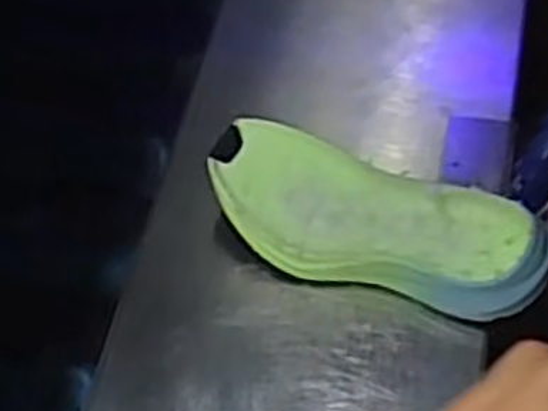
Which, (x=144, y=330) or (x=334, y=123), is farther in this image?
(x=334, y=123)

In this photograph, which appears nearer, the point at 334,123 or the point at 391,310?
the point at 391,310

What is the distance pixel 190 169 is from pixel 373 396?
0.647ft

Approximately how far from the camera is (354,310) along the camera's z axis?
63.8cm

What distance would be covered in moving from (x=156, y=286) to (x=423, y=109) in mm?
230

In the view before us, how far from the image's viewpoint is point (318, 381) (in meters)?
0.617

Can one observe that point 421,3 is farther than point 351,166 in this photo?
Yes

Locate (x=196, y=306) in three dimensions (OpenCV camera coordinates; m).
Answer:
(-0.050, 0.065, 0.661)

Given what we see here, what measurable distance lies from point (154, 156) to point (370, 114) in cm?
17.6

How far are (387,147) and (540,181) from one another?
134mm

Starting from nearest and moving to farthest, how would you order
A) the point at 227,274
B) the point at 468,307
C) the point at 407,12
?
the point at 468,307, the point at 227,274, the point at 407,12

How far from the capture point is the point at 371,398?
2.000 ft

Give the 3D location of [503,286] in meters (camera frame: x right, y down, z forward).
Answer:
(0.137, 0.048, 0.591)

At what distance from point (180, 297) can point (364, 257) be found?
0.419 ft

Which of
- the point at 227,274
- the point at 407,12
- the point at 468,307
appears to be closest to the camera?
the point at 468,307

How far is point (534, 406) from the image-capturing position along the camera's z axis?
293 millimetres

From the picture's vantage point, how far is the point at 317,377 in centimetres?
61.8

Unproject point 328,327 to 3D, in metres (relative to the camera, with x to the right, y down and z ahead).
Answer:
(0.035, 0.077, 0.633)

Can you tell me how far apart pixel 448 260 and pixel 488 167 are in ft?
0.303

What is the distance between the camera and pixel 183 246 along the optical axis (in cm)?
67.7

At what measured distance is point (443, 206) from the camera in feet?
2.072

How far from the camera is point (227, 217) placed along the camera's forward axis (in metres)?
0.668

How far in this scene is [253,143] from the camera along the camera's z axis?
68.1 centimetres
